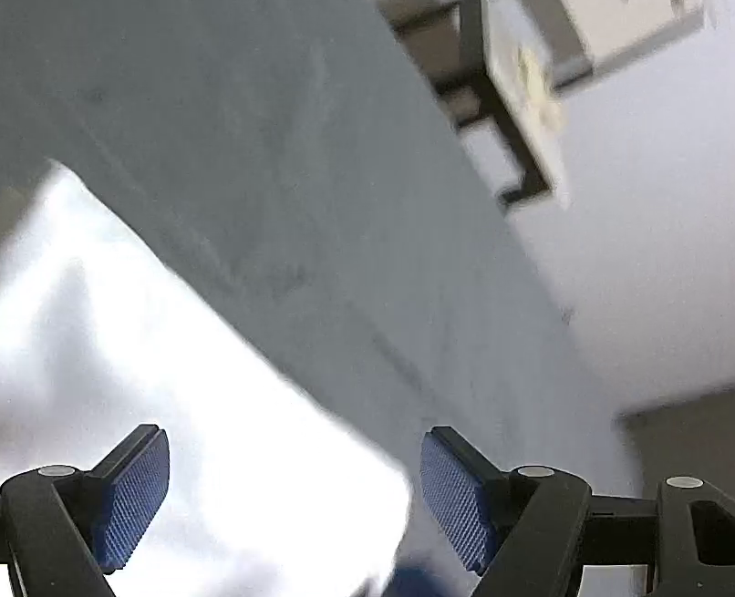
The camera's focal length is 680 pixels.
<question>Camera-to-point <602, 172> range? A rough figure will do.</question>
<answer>2052 mm</answer>
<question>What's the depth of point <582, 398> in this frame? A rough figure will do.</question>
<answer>810 mm</answer>
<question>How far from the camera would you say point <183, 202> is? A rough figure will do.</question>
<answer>293 mm</answer>
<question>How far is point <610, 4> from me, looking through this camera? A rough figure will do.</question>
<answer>1541 mm</answer>
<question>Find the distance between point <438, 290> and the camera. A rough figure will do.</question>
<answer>505 mm</answer>
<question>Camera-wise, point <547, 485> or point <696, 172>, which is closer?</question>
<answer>point <547, 485></answer>
